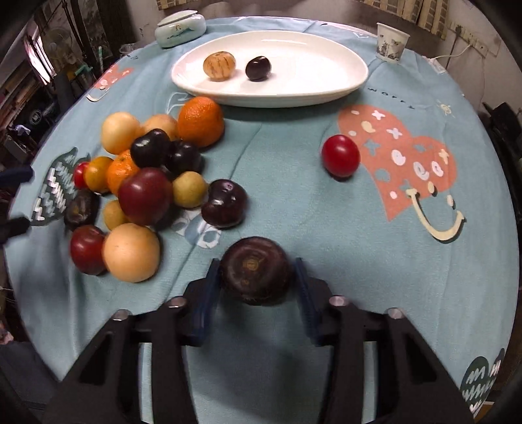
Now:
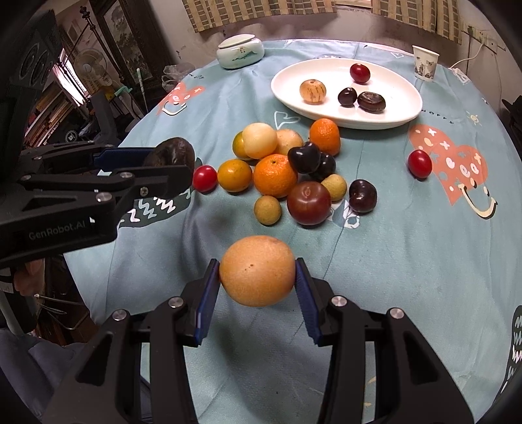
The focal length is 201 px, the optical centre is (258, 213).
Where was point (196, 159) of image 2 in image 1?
[87, 154]
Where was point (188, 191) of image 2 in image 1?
[75, 189]
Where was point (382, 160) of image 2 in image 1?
[280, 148]
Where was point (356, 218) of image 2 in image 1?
[216, 233]
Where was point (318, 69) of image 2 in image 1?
[243, 42]
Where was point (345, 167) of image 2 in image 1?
[219, 160]
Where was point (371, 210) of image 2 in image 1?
[239, 224]
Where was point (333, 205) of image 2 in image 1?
[189, 214]
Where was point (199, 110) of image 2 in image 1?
[114, 95]
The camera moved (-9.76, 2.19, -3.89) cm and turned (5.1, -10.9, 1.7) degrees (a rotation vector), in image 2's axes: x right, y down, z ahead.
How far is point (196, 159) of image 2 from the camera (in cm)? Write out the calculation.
In image 1: (87, 154)
Lens distortion: too large to triangulate
Depth by eye ~ 26.3 cm
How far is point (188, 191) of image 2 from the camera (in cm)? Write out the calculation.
In image 1: (75, 189)
Lens distortion: too large to triangulate
Depth by eye ~ 24.7 cm
